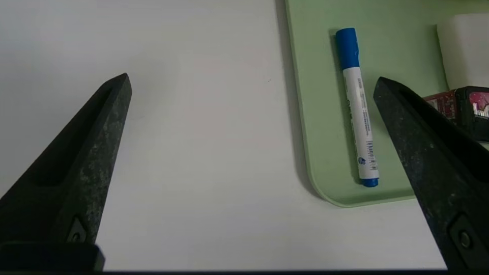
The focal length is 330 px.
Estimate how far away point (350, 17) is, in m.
0.33
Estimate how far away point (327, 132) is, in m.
0.30
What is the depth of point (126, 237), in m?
0.26
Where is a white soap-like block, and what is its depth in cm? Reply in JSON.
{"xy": [473, 35], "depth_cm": 31.3}
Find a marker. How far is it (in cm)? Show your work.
Location: (345, 35)
Endpoints: (344, 29), (371, 187)
Size in pixels = √((371 − 344)² + (187 − 29)²) = 160 px
Actual size ≈ 14.4 cm
Depth = focal length × actual size / size in pixels = 330 × 14.4 / 160 = 29.7 cm
